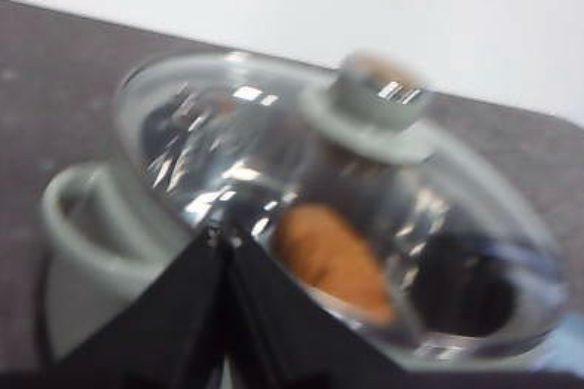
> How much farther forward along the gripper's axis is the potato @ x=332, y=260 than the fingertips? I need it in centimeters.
16.9 cm
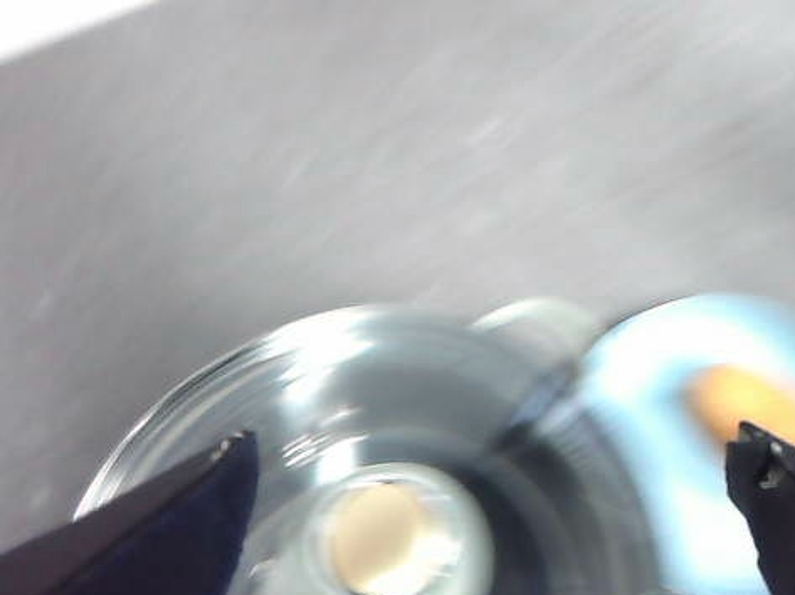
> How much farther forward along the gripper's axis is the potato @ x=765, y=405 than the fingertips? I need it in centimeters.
30.3 cm
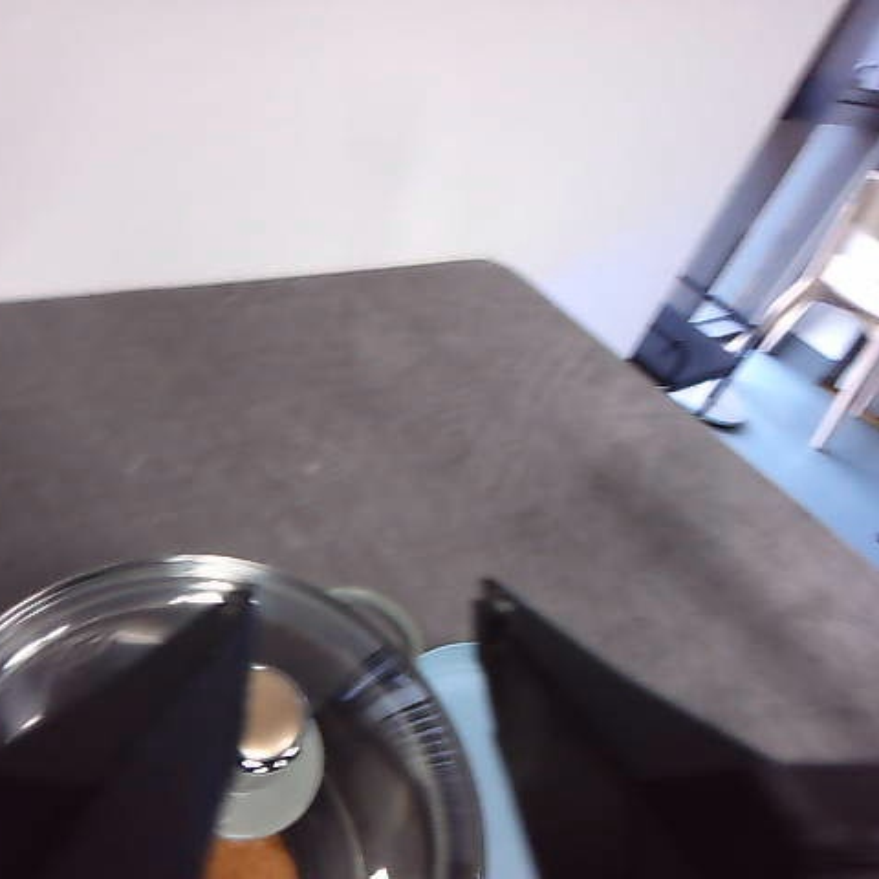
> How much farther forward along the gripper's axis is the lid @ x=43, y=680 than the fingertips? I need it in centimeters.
20.3 cm
